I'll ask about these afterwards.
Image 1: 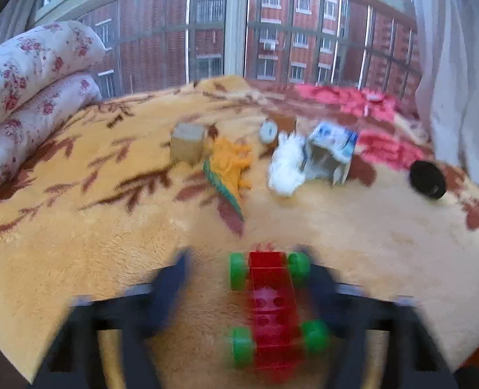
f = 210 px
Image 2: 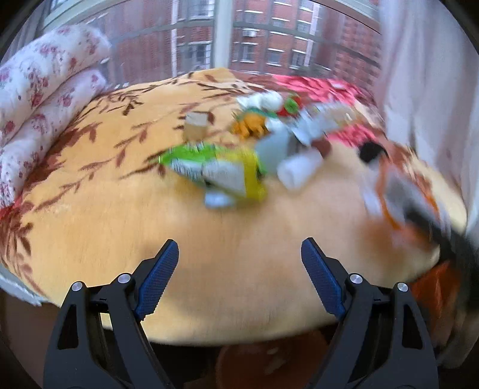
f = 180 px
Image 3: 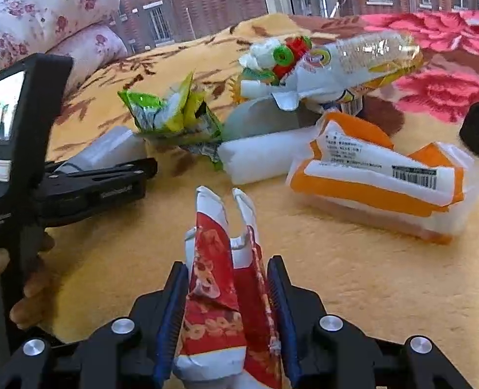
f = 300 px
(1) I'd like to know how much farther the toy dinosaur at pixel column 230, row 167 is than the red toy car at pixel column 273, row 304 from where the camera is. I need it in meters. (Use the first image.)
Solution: around 0.109 m
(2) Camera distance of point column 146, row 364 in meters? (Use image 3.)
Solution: around 0.064 m
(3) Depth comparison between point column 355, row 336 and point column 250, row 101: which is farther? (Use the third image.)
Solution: point column 250, row 101
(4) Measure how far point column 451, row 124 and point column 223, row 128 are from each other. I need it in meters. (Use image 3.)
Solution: around 0.238 m
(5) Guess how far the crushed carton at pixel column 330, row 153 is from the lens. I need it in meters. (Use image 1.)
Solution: around 0.207 m
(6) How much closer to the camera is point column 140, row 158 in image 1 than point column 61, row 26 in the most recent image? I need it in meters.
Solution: 0.284 m
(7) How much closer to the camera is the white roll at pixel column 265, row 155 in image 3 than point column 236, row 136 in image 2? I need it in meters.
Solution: 0.086 m
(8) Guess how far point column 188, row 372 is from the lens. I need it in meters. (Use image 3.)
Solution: around 0.075 m
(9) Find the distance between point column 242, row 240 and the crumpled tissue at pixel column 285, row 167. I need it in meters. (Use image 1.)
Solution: around 0.096 m
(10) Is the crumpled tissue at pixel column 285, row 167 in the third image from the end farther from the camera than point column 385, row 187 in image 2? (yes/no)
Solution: yes
